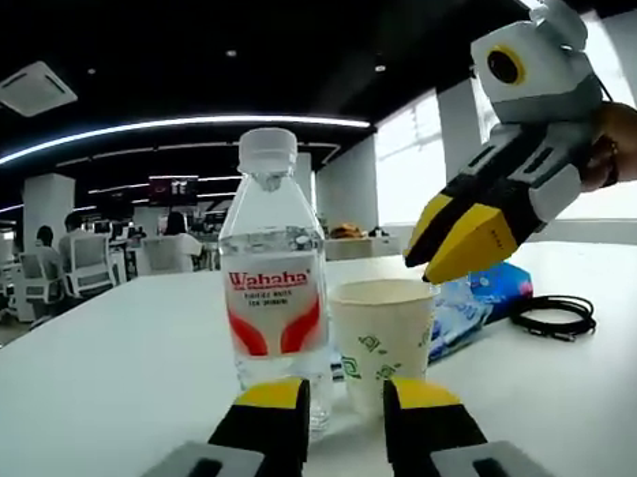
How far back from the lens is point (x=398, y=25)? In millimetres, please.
Approximately 2456 mm.
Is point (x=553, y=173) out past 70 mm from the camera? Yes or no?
Yes.
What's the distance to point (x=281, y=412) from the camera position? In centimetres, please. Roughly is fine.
Approximately 8 cm.
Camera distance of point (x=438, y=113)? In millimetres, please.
Approximately 3274 mm.
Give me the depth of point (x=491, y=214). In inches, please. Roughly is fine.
Approximately 5 in.
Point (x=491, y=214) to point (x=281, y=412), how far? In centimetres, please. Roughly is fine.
Approximately 14 cm.
